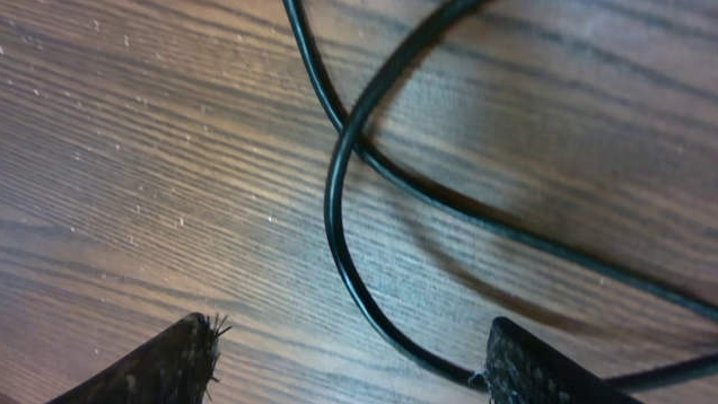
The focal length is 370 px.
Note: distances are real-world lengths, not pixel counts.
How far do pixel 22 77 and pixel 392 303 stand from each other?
17.5cm

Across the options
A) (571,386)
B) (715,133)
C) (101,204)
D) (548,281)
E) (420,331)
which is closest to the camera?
(571,386)

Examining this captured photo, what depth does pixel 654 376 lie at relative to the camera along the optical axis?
116 millimetres

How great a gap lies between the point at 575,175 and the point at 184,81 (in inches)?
5.06

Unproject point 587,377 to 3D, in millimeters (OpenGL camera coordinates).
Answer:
(40, -31, -64)

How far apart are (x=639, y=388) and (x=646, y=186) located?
68 mm

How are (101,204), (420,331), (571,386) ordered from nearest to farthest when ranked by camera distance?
(571,386), (420,331), (101,204)

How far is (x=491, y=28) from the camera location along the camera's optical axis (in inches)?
3.73

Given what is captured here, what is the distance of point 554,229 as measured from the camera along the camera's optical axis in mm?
110

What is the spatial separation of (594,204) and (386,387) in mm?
109

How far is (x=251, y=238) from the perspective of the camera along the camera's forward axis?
0.475 feet

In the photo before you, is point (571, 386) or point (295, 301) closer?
point (571, 386)

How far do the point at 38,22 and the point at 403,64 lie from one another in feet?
0.454

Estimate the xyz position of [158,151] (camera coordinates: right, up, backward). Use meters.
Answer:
(-0.078, 0.020, -0.141)

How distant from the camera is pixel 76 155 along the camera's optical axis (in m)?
0.155

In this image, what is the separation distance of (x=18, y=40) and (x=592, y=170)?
8.18 inches

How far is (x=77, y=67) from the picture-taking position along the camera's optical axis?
137 mm

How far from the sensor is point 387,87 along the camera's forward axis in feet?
0.349

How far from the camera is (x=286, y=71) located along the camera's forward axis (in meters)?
0.115

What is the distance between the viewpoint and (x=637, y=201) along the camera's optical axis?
10.1cm

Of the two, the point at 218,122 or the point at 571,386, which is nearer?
the point at 571,386

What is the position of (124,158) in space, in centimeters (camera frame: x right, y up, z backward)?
(-9.6, 1.8, -14.8)

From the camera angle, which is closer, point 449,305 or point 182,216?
point 449,305
